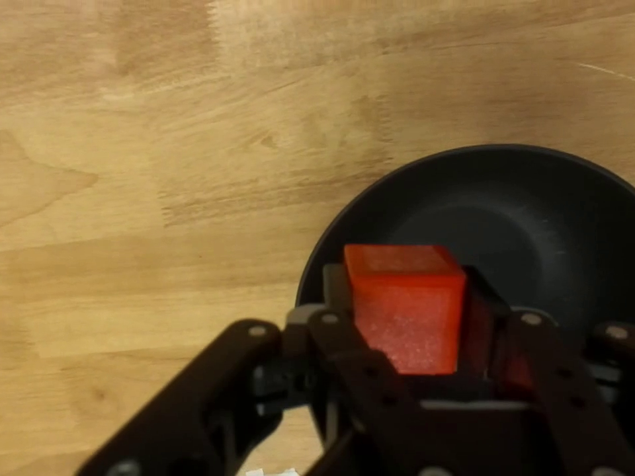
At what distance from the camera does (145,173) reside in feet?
0.91

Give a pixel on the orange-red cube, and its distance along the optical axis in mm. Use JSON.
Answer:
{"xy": [405, 324], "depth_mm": 152}

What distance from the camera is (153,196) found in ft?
0.93

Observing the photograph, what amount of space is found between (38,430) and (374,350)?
0.34m

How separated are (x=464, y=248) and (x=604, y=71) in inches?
4.31

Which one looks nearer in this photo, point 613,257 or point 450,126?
point 613,257

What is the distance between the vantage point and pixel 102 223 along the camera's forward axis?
0.954 ft

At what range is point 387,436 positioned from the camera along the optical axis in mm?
77

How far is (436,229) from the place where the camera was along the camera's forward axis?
267 mm

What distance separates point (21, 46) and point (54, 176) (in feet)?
0.23

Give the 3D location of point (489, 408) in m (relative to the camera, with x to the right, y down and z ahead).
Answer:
(0.034, 0.034, 0.097)

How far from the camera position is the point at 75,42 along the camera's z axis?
0.26m

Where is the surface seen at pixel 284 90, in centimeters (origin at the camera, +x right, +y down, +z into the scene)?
(-1.8, -7.8, 25.7)

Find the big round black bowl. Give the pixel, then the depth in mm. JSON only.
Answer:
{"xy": [613, 258], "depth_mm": 231}

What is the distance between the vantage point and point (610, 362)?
115 millimetres

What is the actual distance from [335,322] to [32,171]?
244 millimetres

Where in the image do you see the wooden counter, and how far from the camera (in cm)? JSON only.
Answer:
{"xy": [84, 297], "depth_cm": 30.8}

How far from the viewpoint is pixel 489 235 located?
265 millimetres

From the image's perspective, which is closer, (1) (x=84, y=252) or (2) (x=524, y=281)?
(2) (x=524, y=281)

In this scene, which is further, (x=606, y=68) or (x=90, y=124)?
(x=90, y=124)
